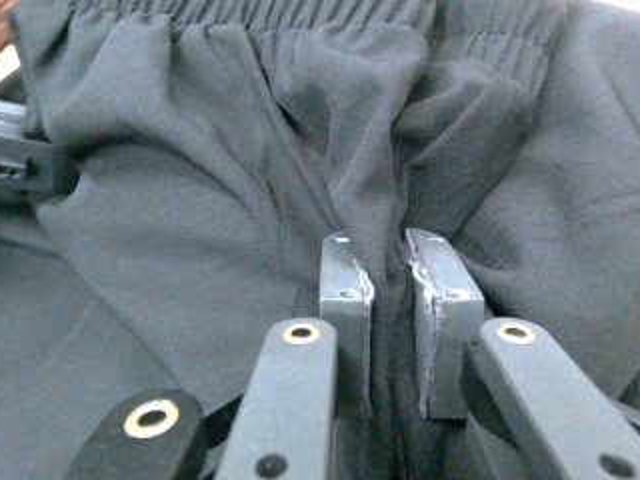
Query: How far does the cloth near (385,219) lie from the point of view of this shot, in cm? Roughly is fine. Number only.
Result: 10
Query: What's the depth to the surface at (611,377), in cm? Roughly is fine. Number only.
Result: 8
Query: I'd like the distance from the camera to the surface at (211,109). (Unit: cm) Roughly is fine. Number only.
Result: 15
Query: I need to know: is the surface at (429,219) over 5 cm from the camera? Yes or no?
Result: Yes.
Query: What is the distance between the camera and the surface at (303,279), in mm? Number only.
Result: 128
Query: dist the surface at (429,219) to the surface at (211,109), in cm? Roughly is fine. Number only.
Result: 9
